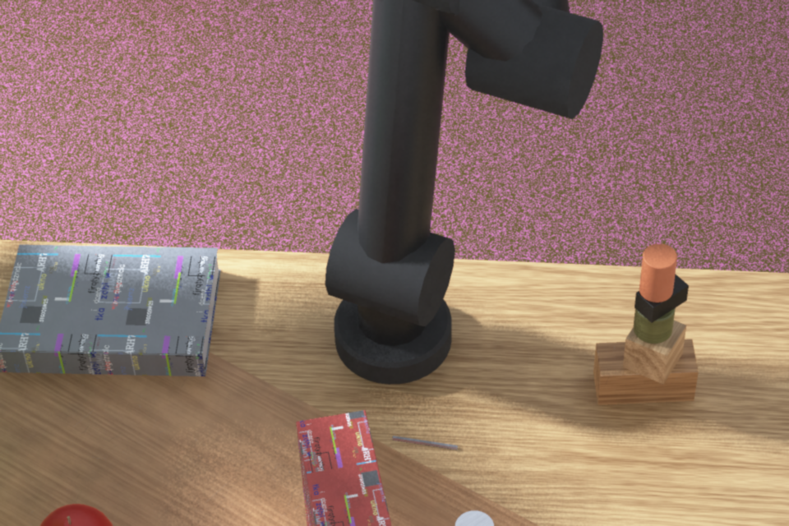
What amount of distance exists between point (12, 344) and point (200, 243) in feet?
3.844

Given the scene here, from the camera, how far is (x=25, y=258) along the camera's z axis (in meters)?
1.987

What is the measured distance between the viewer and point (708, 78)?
3.306 m

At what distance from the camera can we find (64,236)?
3.091 meters

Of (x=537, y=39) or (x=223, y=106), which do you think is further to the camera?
(x=223, y=106)

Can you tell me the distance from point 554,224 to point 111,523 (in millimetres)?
1465

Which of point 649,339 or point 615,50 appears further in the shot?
point 615,50

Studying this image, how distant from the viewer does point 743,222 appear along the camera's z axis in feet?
10.085

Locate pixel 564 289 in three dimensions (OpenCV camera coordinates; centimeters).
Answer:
(18.0, 2.8, 198.6)

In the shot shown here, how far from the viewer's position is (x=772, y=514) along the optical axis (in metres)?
1.790

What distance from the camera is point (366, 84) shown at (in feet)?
10.886

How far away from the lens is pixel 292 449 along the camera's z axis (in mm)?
1855

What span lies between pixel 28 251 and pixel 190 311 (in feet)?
0.655

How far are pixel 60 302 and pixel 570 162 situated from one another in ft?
4.617

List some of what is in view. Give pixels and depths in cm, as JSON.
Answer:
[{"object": "block", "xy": [654, 354], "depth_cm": 181.4}, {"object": "book", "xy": [109, 311], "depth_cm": 193.5}]

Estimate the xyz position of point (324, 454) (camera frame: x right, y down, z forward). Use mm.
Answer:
(-60, 163, 1588)

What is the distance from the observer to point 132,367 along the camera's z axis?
191.4 cm

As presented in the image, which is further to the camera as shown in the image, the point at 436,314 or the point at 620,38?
the point at 620,38
